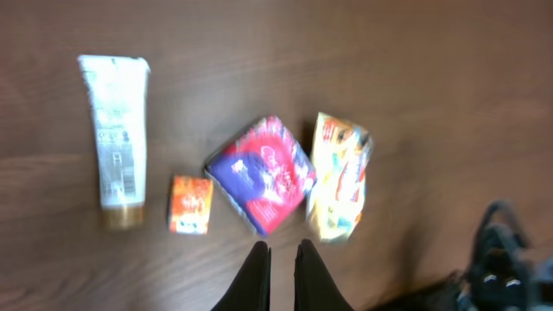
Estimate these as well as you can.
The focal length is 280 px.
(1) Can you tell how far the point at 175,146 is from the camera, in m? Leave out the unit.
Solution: 0.397
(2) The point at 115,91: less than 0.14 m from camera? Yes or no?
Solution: no
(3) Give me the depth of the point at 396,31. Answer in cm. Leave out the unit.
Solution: 52.2
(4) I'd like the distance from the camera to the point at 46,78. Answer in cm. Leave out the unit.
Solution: 33.8
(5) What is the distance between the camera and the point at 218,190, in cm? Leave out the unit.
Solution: 42.3
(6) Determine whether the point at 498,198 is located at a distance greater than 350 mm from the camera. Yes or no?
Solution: yes
